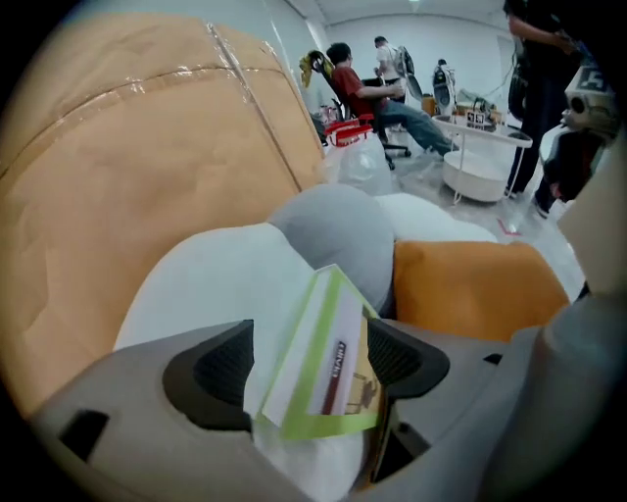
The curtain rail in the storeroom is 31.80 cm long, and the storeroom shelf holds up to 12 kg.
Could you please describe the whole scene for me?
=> A gripper is holding a flat printed item in front of a pile of cushions, with a large brown package on the left. In the background, several people are in a bright room, one of them seated on a chair near a small trolley-like table.
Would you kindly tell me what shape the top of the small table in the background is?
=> The top of the table looks round.
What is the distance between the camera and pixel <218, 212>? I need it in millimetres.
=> 225 mm.
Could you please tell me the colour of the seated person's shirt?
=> Dark red
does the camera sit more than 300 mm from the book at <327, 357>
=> No.
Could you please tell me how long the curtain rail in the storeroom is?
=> 31.80 cm
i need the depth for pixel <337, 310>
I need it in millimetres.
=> 142 mm.
